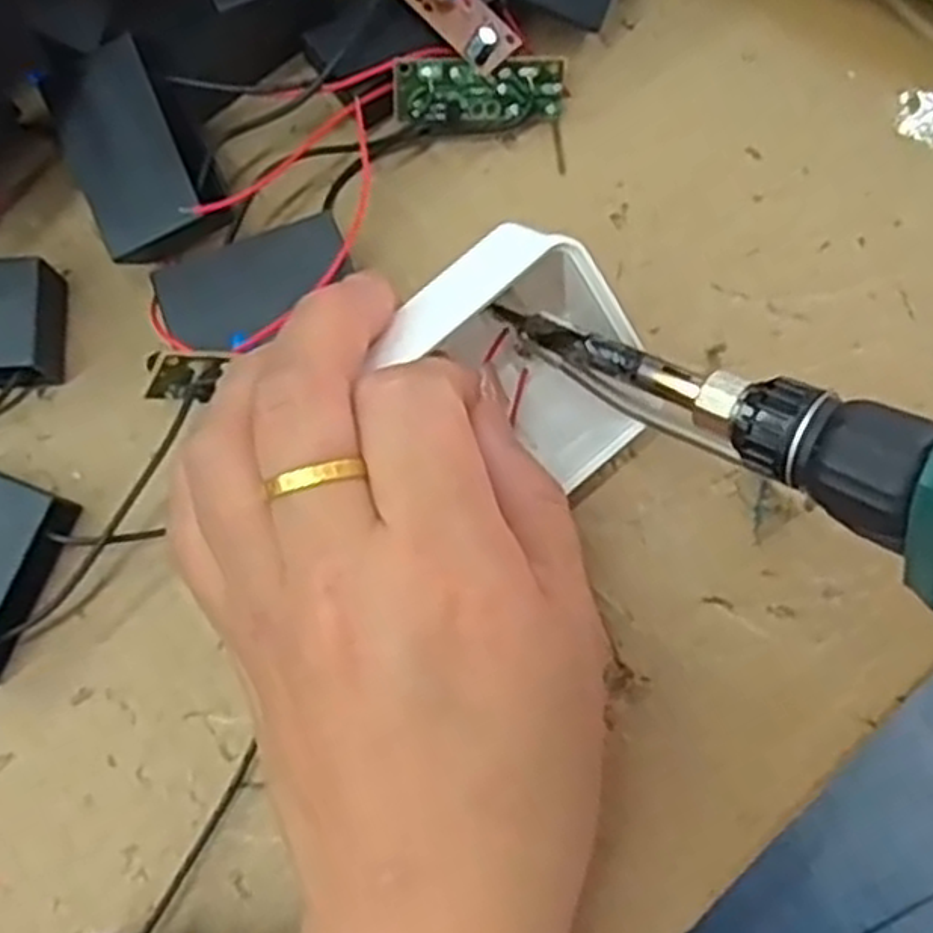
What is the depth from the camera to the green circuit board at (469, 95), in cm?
26.4
